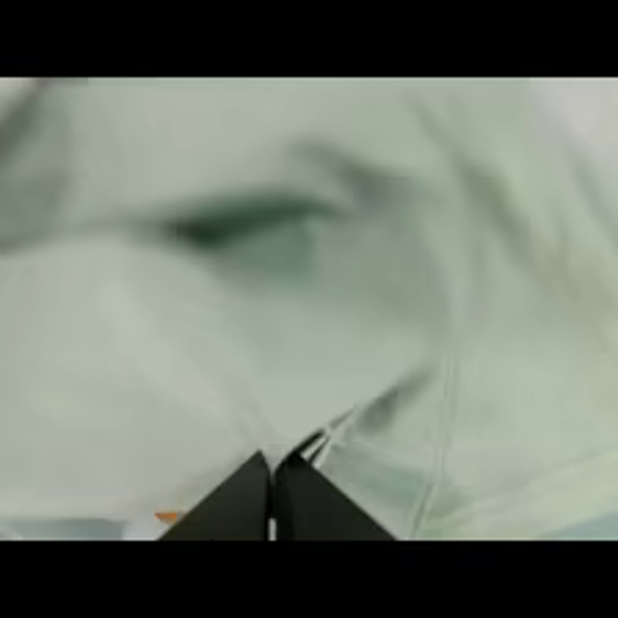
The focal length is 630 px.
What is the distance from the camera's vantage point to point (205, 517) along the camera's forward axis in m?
0.142

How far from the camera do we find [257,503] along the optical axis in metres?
0.151

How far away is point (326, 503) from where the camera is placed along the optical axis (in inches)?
5.92

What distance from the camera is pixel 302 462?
183mm
